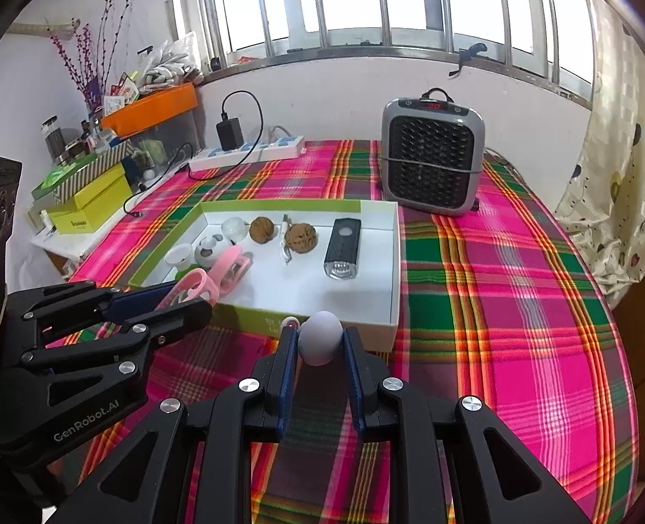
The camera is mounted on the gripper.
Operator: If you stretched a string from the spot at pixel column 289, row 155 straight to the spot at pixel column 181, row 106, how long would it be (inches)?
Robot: 13.6 inches or so.
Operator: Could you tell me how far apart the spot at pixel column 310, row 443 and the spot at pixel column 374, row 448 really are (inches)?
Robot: It's about 1.6 inches.
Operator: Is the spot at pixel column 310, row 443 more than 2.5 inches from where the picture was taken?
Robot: yes
